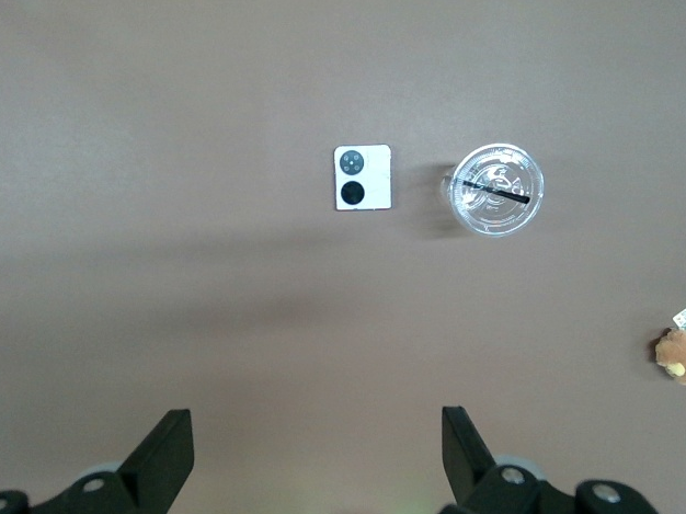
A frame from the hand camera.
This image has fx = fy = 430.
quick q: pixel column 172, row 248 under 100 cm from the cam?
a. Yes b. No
a
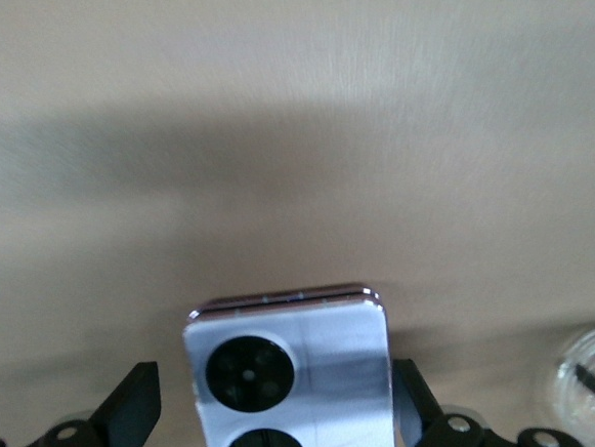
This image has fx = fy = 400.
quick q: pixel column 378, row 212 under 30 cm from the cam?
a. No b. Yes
b
